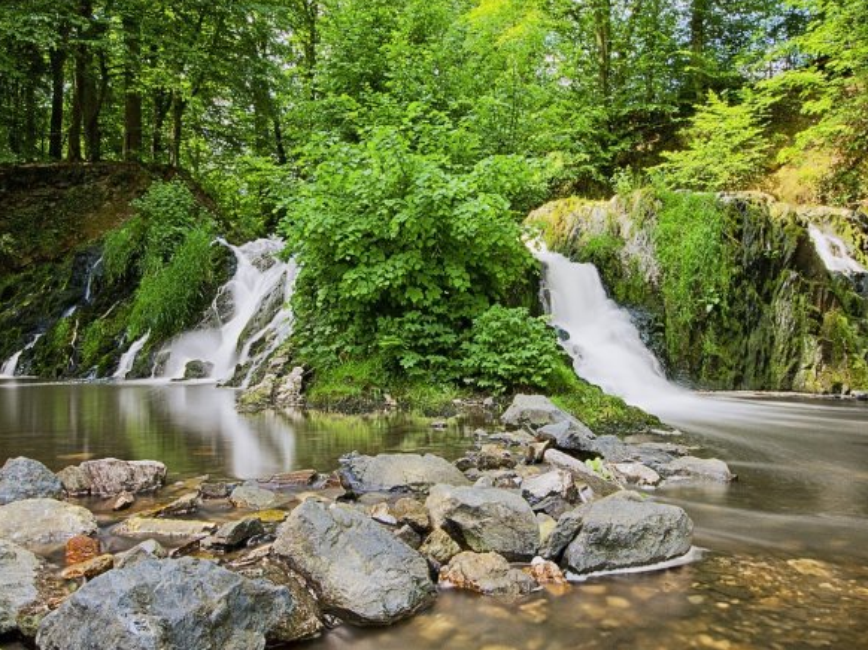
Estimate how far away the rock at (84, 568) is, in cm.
275.6
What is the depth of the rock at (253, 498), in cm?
390.6
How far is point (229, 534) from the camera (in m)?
3.125
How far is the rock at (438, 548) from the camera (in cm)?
307.2
